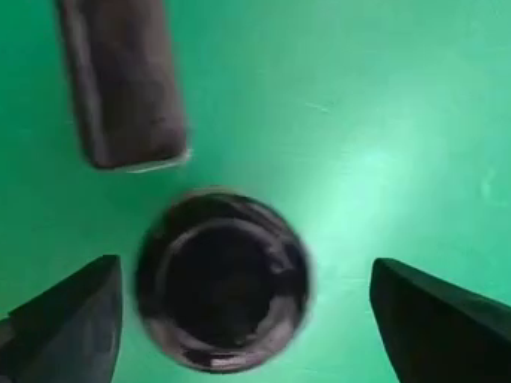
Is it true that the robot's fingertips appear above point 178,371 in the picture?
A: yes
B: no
A
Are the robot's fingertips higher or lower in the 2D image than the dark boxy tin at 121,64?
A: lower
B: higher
A
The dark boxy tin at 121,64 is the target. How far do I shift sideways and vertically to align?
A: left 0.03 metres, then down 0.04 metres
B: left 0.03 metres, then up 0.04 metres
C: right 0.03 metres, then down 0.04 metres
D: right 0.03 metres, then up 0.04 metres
B
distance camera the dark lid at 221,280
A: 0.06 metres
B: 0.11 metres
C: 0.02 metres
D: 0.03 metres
B
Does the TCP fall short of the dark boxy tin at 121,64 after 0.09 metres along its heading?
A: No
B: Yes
A
